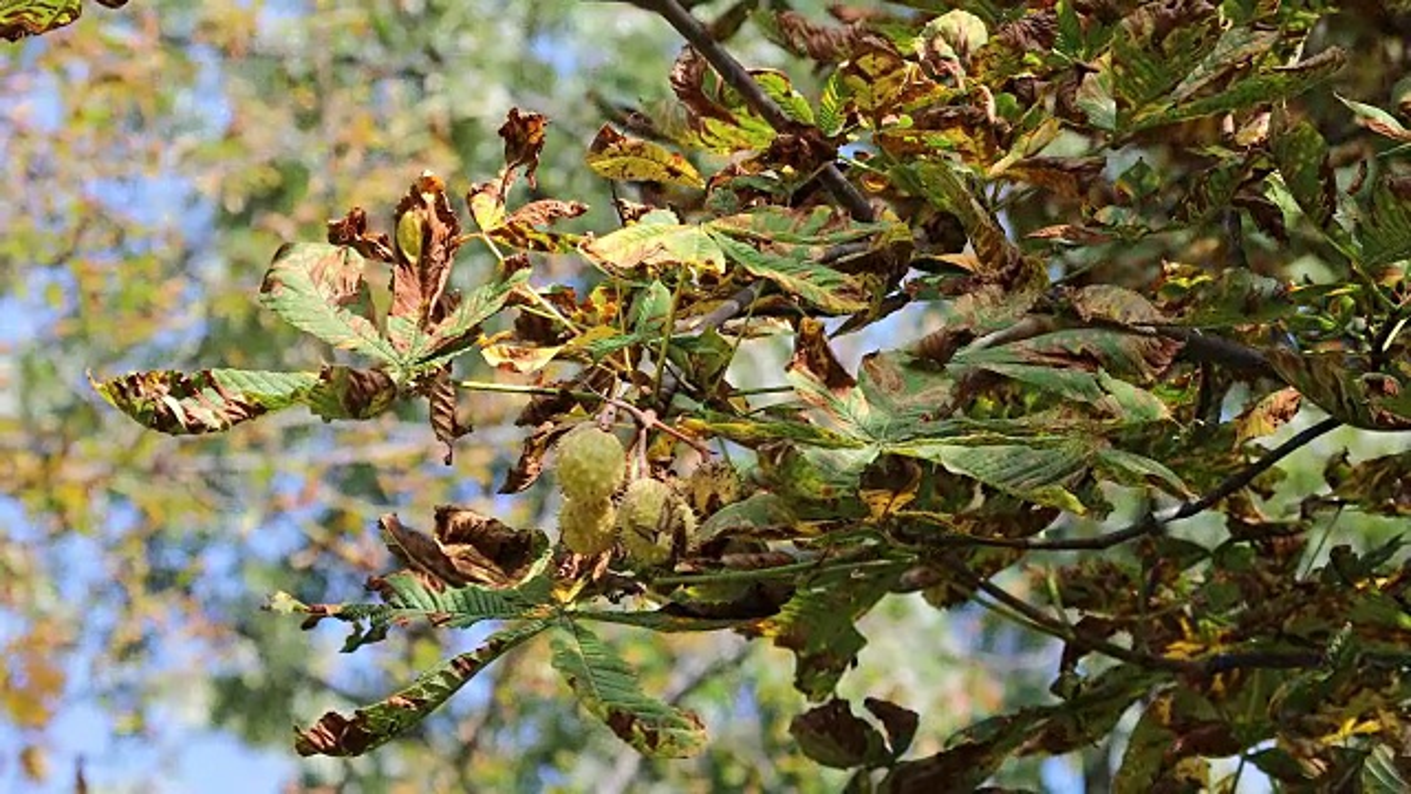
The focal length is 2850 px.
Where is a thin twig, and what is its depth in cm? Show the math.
Position in the image: (1169, 514)
Opposite edges: (940, 541), (1341, 422)
Apparent size = sqrt((1341 - 940)**2 + (541 - 422)**2) = 418 px
Physical size ~ 27.2 cm
Depth = focal length * physical size / apparent size = 2850 * 27.2 / 418 = 185.5 cm
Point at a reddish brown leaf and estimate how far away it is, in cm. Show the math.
Position in the image: (424, 252)
Opposite edges: (417, 327), (431, 173)
Apparent size = sqrt((431 - 417)**2 + (327 - 173)**2) = 155 px
Physical size ~ 8.4 cm
Depth = focal length * physical size / apparent size = 2850 * 8.4 / 155 = 154.5 cm
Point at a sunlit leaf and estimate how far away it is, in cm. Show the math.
Position in the image: (406, 700)
Opposite edges: (303, 755), (547, 623)
Apparent size = sqrt((547 - 303)**2 + (755 - 623)**2) = 277 px
Physical size ~ 14.8 cm
Depth = focal length * physical size / apparent size = 2850 * 14.8 / 277 = 152.3 cm
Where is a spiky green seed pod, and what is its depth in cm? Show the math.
Position in the image: (653, 521)
Opposite edges: (649, 479), (658, 563)
Apparent size = sqrt((658 - 649)**2 + (563 - 479)**2) = 84 px
Physical size ~ 4.5 cm
Depth = focal length * physical size / apparent size = 2850 * 4.5 / 84 = 152.7 cm
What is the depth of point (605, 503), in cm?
152.8
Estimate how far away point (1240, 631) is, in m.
2.103
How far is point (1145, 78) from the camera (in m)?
1.626
